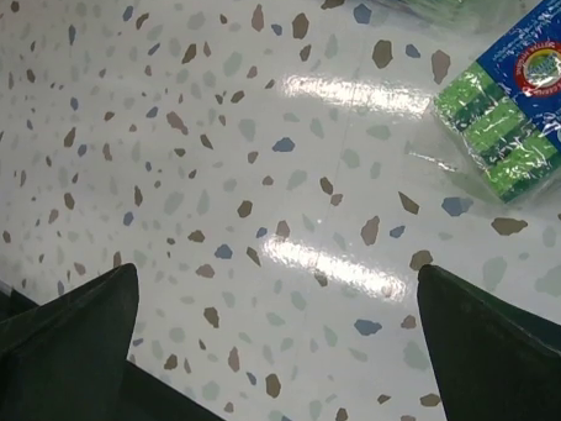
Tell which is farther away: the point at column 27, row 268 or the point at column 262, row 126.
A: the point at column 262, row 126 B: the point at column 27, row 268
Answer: B
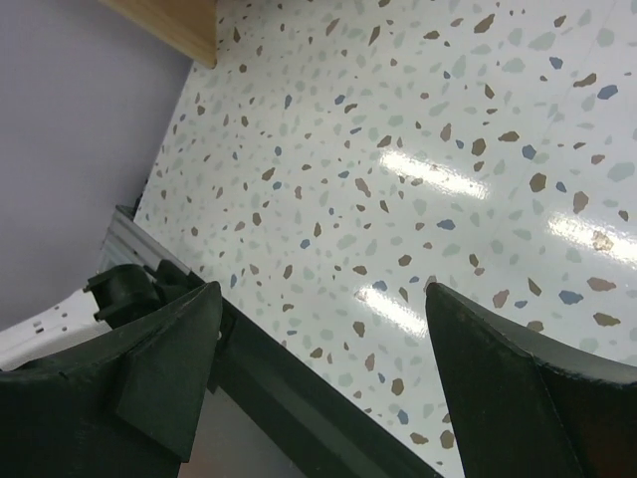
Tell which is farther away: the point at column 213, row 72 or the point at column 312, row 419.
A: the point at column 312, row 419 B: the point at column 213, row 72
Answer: B
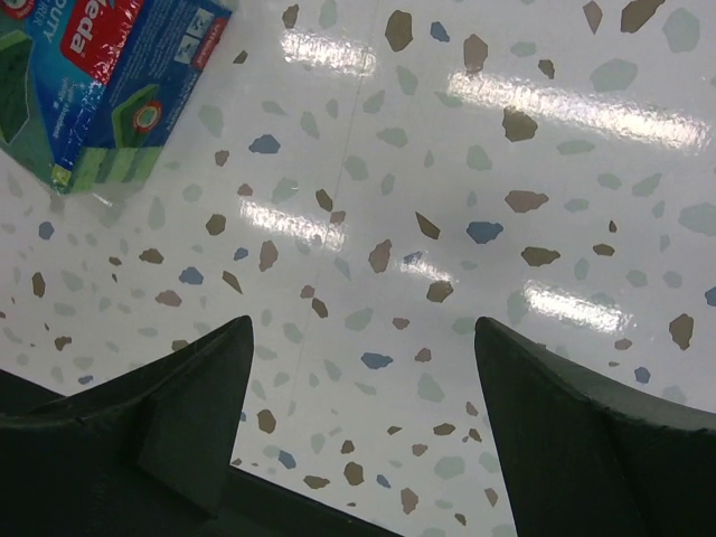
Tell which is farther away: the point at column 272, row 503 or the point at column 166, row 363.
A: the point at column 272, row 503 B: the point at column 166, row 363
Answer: A
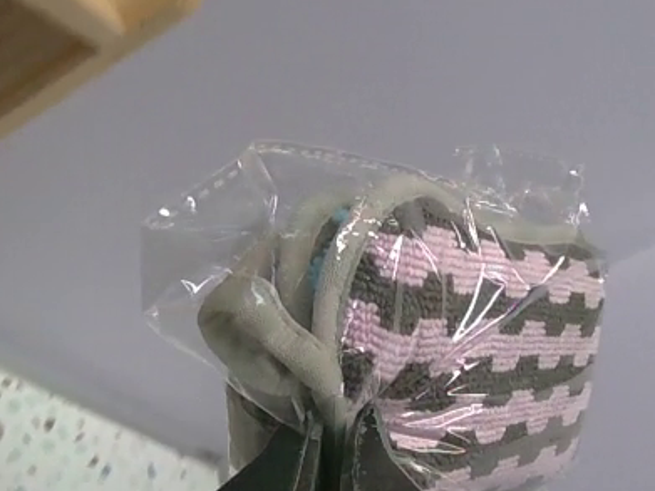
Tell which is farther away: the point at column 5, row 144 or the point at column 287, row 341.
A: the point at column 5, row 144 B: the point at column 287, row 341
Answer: A
